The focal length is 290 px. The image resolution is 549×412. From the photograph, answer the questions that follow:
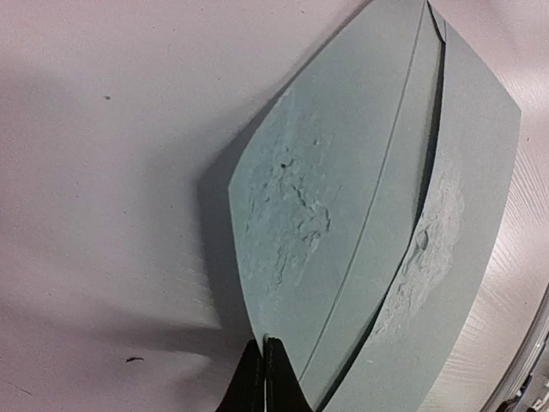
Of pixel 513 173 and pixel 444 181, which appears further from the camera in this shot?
pixel 513 173

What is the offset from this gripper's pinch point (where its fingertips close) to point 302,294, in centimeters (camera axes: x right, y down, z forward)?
(1.3, -2.0, 0.6)

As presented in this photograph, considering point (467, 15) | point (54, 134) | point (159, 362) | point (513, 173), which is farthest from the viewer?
point (513, 173)

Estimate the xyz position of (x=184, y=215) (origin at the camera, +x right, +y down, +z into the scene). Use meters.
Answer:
(-0.024, 0.004, 0.082)

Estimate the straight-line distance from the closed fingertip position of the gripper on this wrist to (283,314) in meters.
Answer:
0.01

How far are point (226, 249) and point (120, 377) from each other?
0.204 feet

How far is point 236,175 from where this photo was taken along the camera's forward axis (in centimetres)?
8.5

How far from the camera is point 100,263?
7.5cm

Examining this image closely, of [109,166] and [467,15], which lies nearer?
[109,166]

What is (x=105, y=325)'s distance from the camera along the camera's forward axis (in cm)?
7.8

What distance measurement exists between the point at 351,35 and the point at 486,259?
0.15m

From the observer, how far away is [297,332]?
10.1 centimetres

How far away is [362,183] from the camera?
101mm

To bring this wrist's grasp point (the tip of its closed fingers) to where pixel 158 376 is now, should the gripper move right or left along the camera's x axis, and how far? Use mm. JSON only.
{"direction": "left", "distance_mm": 38}

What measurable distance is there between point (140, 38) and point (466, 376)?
0.972 ft

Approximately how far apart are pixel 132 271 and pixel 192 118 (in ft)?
0.16

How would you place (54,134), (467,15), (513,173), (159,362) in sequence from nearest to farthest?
(54,134), (159,362), (467,15), (513,173)

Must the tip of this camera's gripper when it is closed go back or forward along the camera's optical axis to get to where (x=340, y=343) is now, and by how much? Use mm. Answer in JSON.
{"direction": "forward", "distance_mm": 17}

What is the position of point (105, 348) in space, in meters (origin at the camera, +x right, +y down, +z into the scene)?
(-0.054, 0.049, 0.079)

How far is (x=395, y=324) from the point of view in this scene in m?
0.12

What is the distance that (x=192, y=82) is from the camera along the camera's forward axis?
0.251ft

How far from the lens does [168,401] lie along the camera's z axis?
0.290ft

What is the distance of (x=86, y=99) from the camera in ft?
0.22

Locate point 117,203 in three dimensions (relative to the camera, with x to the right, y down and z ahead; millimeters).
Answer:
(-42, 1, 75)

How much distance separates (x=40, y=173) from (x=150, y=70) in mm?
43

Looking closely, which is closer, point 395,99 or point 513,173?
point 395,99

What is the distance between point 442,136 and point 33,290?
16.9 centimetres
